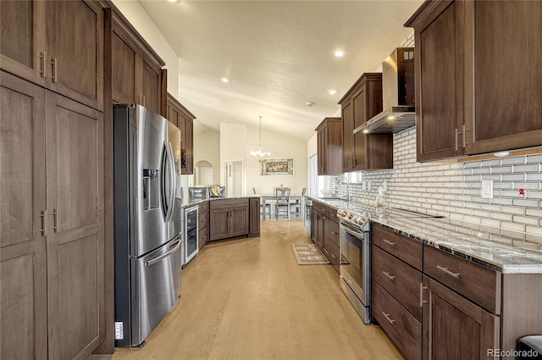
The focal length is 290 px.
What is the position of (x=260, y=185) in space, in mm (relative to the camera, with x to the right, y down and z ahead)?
(-403, 193, 11023)

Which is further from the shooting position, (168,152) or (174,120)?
(174,120)

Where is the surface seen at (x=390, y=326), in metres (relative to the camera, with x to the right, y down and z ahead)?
(0.88, 1.08, 2.13)

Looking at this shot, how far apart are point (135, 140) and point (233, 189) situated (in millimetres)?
8521

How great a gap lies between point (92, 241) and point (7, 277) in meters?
0.65

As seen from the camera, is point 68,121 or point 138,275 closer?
point 68,121

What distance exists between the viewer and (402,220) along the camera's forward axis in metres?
2.34

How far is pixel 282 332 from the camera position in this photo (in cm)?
242

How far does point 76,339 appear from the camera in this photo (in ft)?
5.87

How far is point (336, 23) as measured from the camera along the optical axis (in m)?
3.05

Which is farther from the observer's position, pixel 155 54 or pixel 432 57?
pixel 155 54

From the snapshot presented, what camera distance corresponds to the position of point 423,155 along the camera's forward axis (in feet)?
6.99

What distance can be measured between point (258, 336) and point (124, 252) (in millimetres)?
1252

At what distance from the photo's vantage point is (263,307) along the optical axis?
9.49ft

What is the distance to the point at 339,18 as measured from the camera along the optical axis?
2.95 meters

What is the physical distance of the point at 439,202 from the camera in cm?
252

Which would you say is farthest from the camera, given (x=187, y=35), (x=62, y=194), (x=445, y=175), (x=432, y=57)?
(x=187, y=35)

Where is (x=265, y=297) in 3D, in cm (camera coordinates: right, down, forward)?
(-6, 127, 312)

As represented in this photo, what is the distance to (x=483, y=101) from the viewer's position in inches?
60.0

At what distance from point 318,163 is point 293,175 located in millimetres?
4739

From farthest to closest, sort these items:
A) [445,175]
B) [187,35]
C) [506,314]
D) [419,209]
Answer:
[187,35] > [419,209] > [445,175] > [506,314]

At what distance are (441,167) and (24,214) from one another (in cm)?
288

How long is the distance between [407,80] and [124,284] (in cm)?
294
